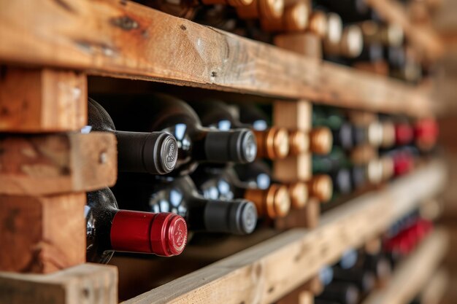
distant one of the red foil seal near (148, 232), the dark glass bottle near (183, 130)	The dark glass bottle
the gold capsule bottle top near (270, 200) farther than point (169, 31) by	18.4 cm
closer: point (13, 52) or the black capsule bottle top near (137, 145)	Point (13, 52)
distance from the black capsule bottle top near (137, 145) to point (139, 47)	7.7 cm
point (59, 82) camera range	50.1 cm
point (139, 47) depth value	54.7 cm
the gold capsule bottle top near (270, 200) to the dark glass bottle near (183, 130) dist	12.5 cm
